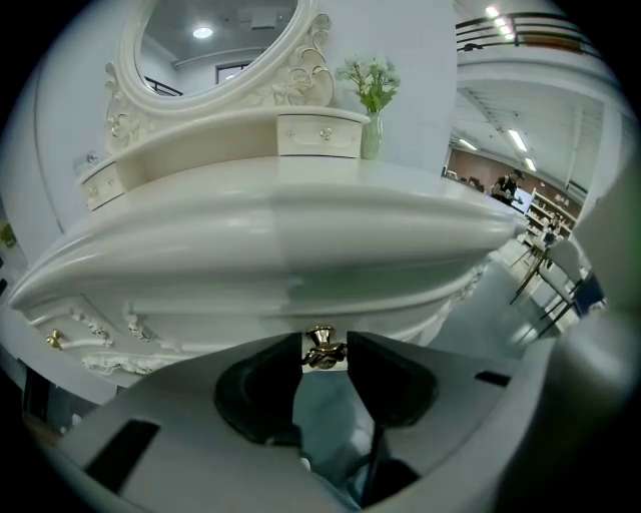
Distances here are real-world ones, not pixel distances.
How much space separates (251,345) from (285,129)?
318 mm

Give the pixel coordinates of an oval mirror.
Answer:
[215,45]

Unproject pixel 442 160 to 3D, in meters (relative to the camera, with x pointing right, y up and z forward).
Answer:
(0.527, 0.429, 0.488)

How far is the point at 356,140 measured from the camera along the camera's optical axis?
0.848 ft

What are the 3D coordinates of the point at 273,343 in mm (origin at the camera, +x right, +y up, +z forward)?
(-26, -46, 73)

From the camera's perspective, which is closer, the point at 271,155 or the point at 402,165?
the point at 271,155

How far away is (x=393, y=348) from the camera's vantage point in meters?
0.066

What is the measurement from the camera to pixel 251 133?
237 mm

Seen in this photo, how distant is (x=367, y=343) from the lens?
0.075 metres

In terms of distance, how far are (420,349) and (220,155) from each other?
1.433 ft

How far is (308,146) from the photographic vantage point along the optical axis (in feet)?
0.791

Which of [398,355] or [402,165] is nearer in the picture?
[398,355]

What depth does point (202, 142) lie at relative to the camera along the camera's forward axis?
22.4cm

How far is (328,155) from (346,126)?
0.068 meters

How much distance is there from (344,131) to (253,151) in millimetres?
193

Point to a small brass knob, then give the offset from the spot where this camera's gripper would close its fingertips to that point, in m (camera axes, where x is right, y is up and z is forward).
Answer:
(323, 349), offset (-0.007, -0.007, -0.019)

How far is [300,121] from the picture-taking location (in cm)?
21.2

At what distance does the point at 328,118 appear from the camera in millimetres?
213

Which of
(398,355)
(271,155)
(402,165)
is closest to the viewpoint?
(398,355)
